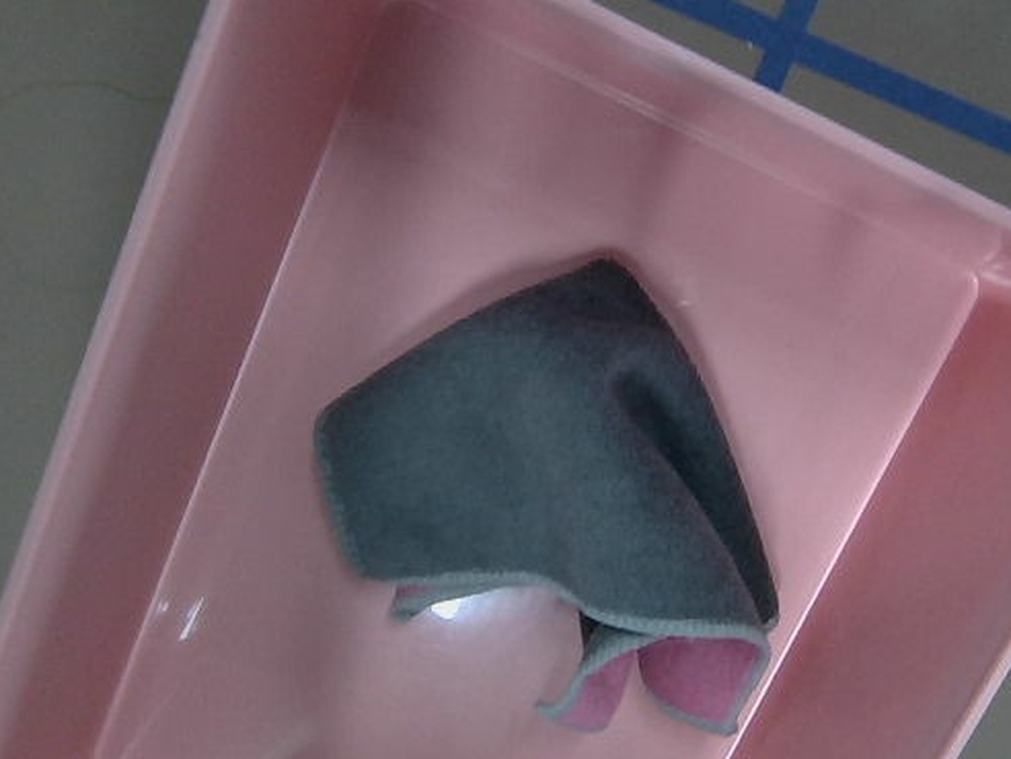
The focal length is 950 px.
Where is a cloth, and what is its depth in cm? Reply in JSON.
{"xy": [539, 447], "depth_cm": 30.5}
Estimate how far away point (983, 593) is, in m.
0.27
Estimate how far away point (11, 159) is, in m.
0.31
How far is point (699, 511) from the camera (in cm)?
30.6
